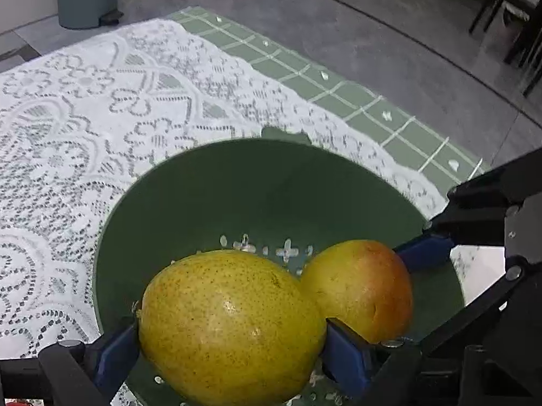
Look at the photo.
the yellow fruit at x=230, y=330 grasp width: 2.5in
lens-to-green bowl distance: 11.0in
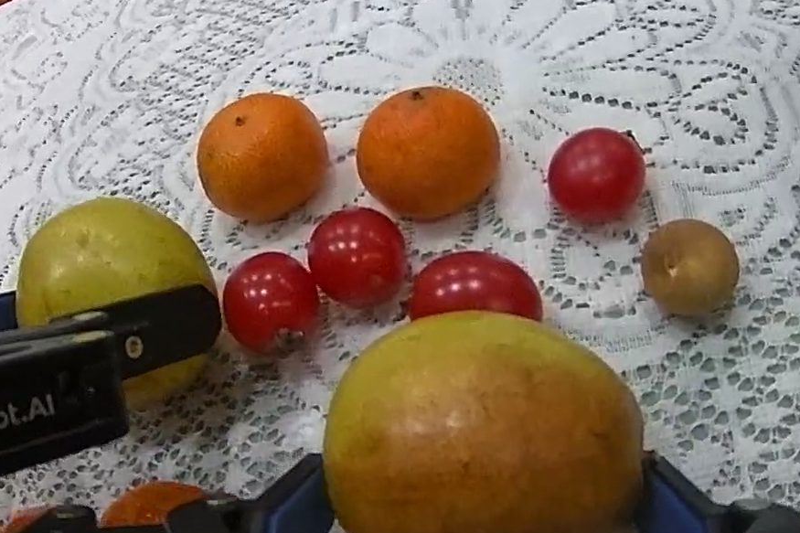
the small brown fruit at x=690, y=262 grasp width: 1.1in
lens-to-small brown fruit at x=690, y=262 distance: 6.8in
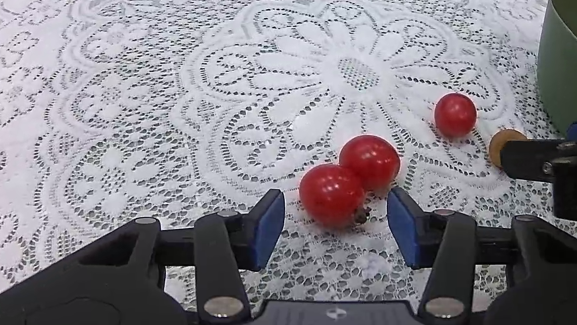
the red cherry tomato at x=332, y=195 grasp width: 1.2in
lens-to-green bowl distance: 8.5in
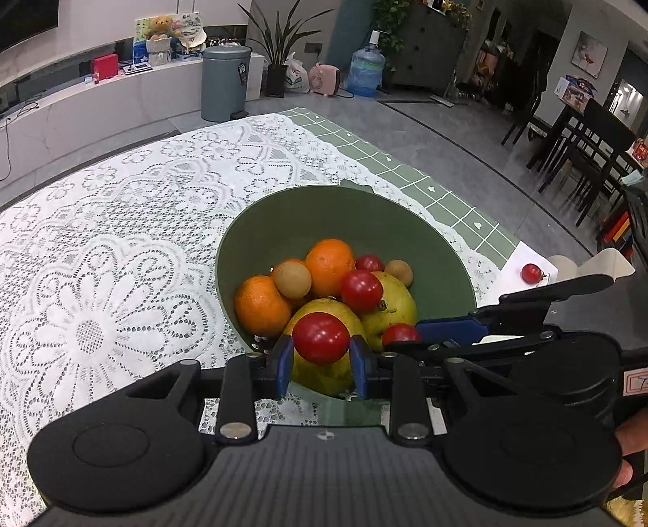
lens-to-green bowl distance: 10.3in
